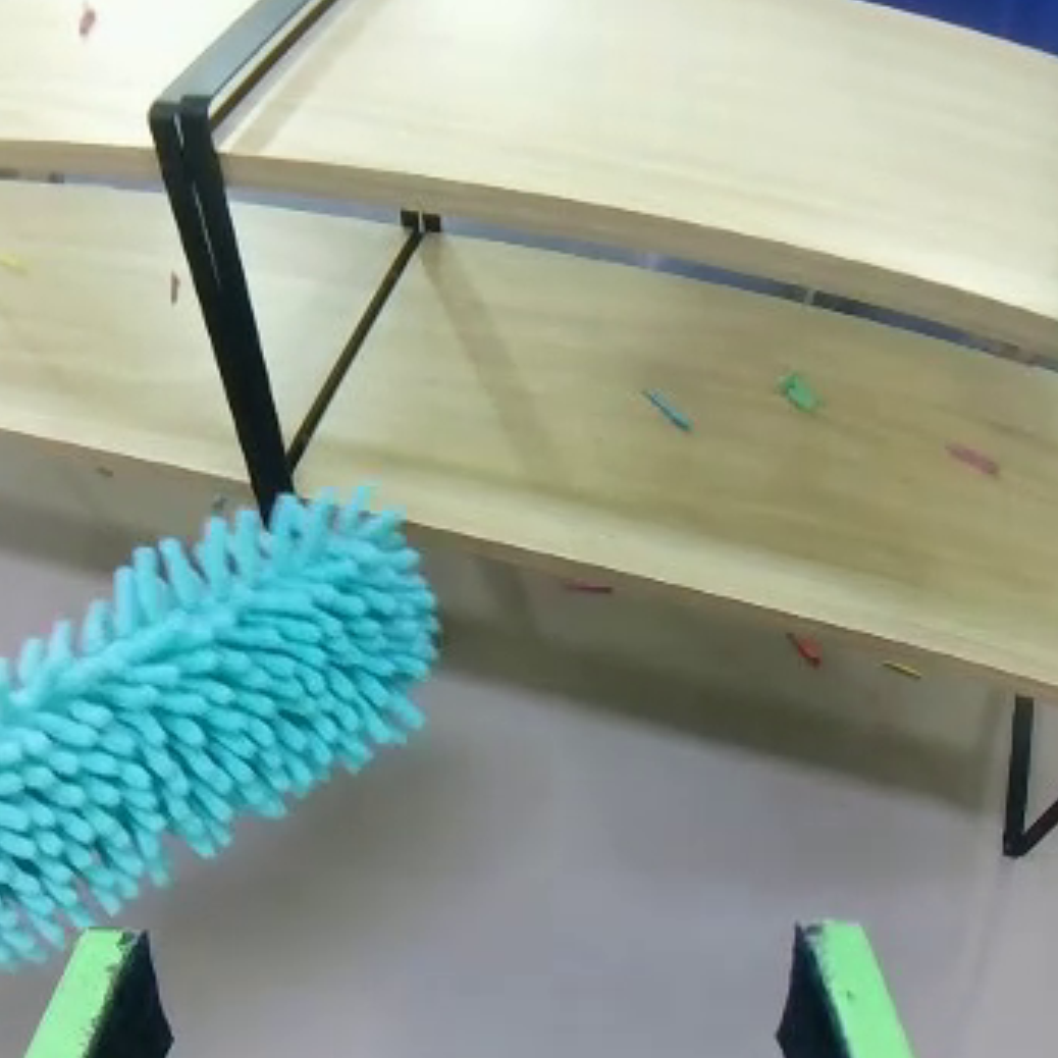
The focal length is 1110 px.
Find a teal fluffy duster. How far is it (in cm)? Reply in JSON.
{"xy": [90, 775], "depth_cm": 34.7}
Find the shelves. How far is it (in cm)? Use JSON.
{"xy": [698, 114], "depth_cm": 33.3}
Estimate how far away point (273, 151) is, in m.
0.327
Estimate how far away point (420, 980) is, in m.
0.536
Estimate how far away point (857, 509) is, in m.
0.470
